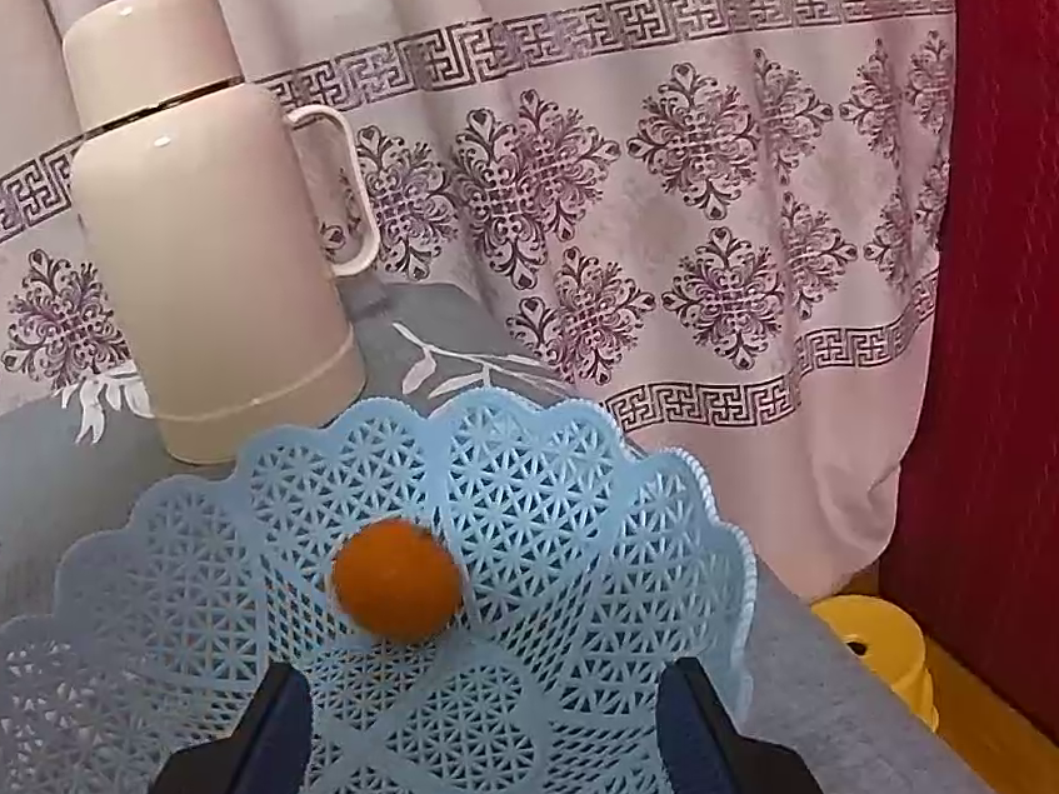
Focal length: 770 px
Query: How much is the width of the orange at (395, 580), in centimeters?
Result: around 3.7 cm
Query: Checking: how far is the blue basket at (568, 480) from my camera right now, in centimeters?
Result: around 23.6 cm
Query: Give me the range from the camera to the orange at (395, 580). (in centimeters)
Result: around 22.6 cm
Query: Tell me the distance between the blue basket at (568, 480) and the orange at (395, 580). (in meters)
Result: around 0.061 m
